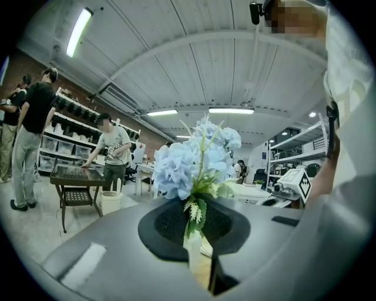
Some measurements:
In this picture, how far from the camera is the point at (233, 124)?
336.6 centimetres.

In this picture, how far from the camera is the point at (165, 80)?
184.9 centimetres.

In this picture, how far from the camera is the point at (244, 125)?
328.5 centimetres.

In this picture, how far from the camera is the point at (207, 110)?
260.4 centimetres.

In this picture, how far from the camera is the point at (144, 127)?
411.2 centimetres.

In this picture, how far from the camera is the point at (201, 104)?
266.5 centimetres.

